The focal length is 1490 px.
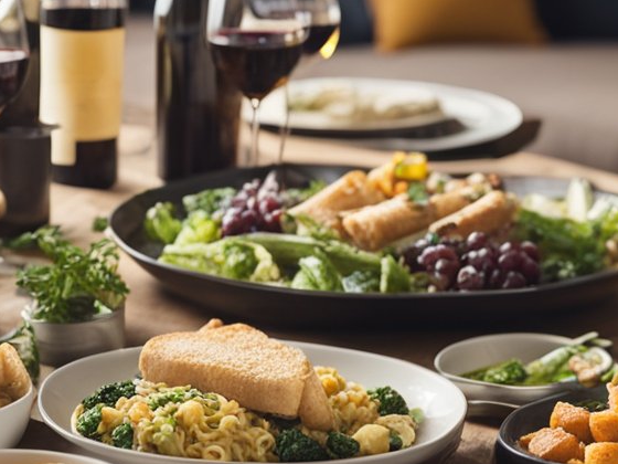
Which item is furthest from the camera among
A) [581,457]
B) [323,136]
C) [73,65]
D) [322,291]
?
[323,136]

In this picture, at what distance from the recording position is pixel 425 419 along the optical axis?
119 cm

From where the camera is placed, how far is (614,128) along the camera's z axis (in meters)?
3.90

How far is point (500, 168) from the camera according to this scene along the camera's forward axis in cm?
219

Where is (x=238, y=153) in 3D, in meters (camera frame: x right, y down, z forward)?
(-0.10, -0.12, 2.19)

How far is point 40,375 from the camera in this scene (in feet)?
4.40

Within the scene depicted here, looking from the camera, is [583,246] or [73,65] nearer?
[583,246]

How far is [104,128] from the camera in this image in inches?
78.1

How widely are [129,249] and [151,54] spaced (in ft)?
9.20

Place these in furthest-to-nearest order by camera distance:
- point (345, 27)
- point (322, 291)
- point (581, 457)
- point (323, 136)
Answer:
point (345, 27), point (323, 136), point (322, 291), point (581, 457)

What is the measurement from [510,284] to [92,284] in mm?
423

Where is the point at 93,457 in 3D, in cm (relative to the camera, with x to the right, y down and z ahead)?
(-16, 17, 109)

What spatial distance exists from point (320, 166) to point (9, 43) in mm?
548

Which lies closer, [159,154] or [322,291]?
[322,291]

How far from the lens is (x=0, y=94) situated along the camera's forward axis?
1.52 metres

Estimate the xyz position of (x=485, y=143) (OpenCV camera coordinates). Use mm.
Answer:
(258, -131, 2219)

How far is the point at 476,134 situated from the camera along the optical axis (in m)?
2.26

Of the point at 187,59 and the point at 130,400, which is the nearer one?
the point at 130,400

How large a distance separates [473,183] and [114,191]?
51 cm

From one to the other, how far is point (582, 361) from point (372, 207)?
433mm

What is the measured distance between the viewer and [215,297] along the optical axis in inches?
58.0

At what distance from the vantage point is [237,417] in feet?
3.65

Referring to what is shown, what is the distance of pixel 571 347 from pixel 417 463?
0.29 m
